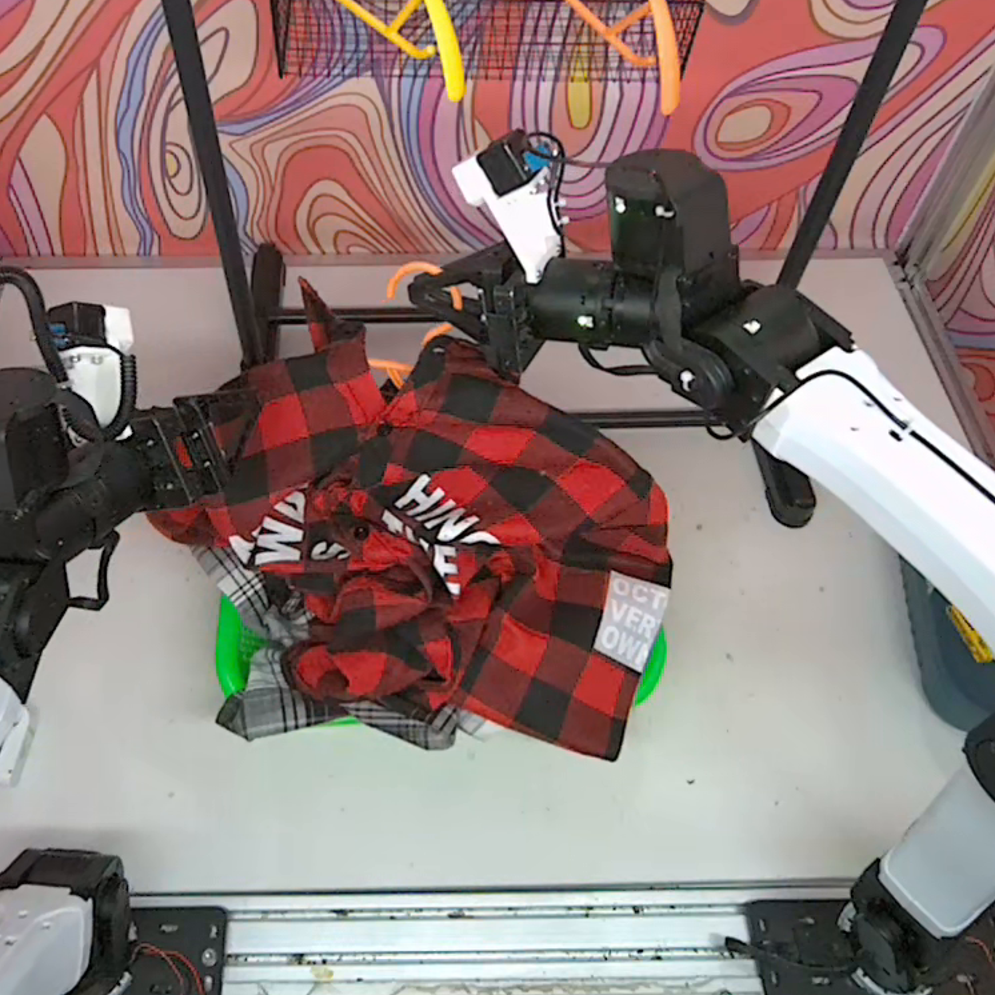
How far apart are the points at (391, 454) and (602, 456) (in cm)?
16.1
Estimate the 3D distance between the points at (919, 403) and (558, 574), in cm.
55.3
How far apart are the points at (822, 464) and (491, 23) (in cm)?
66.1
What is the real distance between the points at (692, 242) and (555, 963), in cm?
57.9
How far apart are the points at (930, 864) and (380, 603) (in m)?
0.39
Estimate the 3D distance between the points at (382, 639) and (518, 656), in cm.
10.6
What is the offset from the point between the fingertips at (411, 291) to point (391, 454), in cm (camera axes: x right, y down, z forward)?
-1.5, 12.3, 4.9
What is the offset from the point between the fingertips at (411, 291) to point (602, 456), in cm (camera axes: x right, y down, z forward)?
14.0, 12.1, 0.7
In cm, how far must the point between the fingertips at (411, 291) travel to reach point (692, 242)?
22.2
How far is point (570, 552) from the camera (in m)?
0.81
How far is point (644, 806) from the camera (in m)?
0.83
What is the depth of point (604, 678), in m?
0.77
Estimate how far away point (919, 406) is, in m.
1.10
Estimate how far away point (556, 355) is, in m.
0.67
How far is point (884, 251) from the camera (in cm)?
126.9
